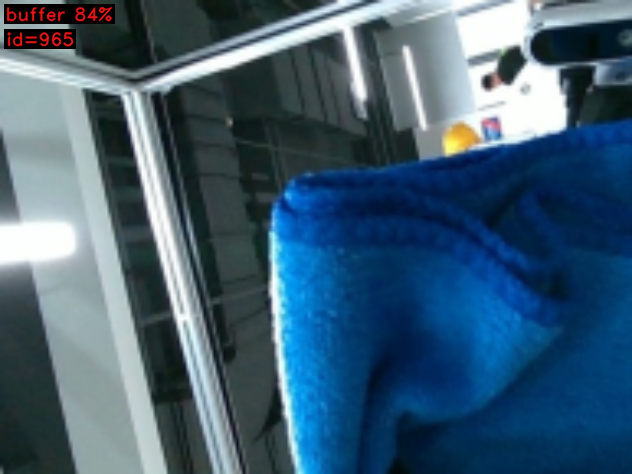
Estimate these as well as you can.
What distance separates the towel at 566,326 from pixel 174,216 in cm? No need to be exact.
About 127 centimeters, straight-line.

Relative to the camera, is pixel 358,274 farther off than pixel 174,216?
No

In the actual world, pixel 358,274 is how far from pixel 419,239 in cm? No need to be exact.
I'd say 1 centimeter.

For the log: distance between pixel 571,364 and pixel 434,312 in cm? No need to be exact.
3 centimeters

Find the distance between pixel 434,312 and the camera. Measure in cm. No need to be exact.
It's roughly 11 centimeters from the lens.

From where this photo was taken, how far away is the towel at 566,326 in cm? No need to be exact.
It's roughly 11 centimeters from the lens.

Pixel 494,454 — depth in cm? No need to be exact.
I'd say 12 centimeters.

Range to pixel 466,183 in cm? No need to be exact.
I'd estimate 11 centimeters.

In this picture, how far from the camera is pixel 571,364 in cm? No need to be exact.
Maybe 11 centimeters.

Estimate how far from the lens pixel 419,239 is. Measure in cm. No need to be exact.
Close to 10 centimeters.

